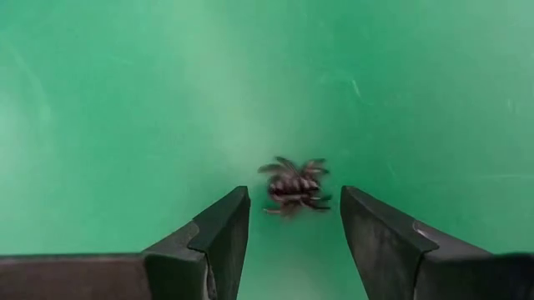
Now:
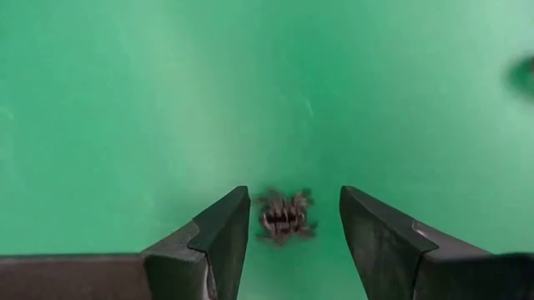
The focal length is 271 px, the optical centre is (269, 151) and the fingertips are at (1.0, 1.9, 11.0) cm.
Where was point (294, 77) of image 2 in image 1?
[331, 50]
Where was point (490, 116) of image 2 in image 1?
out of view
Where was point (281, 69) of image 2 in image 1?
[315, 41]
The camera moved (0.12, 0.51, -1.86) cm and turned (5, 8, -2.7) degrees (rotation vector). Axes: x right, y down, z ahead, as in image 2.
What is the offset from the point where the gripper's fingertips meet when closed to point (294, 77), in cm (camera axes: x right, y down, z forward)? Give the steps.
Match in image 1: (331, 50)
Lens distortion: small
Corrected for the turn = (331, 50) rotated by (-5, -8, 2.7) degrees = (295, 80)
Parallax in y = 80 − 77 = 3 px, too small to triangulate
Estimated depth ≈ 14.1 cm
Right of the camera = (x − centre x) × depth ÷ focal length = (294 − 269) × 14.1 ÷ 271 = 1.3 cm
Down from the camera = (y − centre y) × depth ÷ focal length = (77 − 151) × 14.1 ÷ 271 = -3.9 cm
From the fingertips = (right, down, depth) − fingertips = (1.3, -3.9, 14.1) − (1.0, 1.9, 11.0) = (0.3, -5.8, 3.1) cm
Would the fingertips close on that exact spot? no
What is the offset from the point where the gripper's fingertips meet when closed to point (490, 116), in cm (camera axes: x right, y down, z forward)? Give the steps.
Match in image 1: out of view, so can't triangulate
Estimated depth ≈ 13.4 cm
Right of the camera ≈ 11.1 cm
Down from the camera ≈ -1.8 cm
From the fingertips = (right, down, depth) − fingertips = (11.1, -1.8, 13.4) − (1.0, 1.9, 11.0) = (10.1, -3.7, 2.4) cm
Would the fingertips close on that exact spot? no
